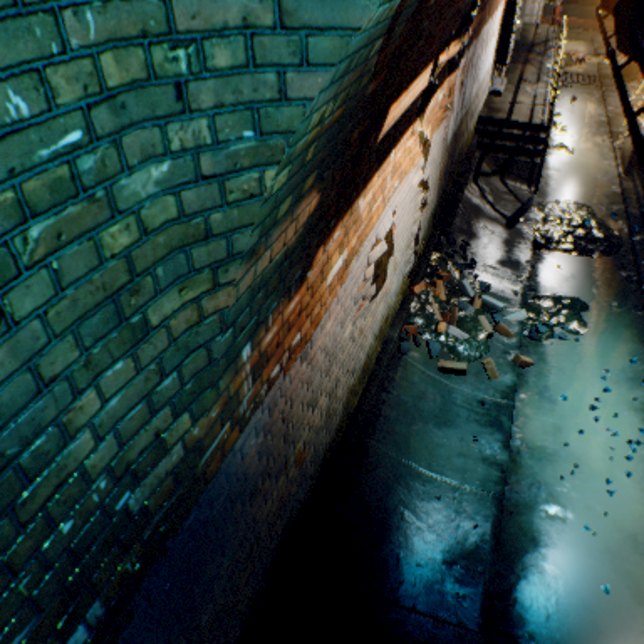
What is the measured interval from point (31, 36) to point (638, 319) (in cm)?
758

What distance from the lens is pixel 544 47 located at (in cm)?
1666

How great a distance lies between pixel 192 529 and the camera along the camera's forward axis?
2227 millimetres

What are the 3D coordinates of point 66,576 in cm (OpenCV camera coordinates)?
(-69, 71, 157)

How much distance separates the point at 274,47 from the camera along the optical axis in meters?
1.53

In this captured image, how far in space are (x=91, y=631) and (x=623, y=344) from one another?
21.8 ft

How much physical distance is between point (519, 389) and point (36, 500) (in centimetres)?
540

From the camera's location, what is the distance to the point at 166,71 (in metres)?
1.43

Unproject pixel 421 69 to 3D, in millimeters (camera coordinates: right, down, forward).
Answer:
(770, -1886, 4032)

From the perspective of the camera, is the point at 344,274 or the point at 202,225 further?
the point at 344,274

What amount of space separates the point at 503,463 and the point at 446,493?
71cm

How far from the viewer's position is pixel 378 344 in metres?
5.30

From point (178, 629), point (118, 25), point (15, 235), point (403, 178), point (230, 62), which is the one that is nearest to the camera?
point (15, 235)

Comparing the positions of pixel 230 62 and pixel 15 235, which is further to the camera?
pixel 230 62

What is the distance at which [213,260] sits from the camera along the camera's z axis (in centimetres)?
180

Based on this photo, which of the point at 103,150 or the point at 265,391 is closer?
the point at 103,150

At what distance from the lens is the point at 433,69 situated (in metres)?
4.59

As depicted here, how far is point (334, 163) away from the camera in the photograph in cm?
259

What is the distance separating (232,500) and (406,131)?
10.4ft

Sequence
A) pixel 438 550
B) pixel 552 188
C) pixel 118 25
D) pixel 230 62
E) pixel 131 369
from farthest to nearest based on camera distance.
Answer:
pixel 552 188 → pixel 438 550 → pixel 131 369 → pixel 230 62 → pixel 118 25

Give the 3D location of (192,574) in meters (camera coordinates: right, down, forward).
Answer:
(-0.53, 1.06, 2.31)

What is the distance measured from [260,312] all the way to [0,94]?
50.1 inches

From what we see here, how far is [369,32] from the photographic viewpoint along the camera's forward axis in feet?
5.54
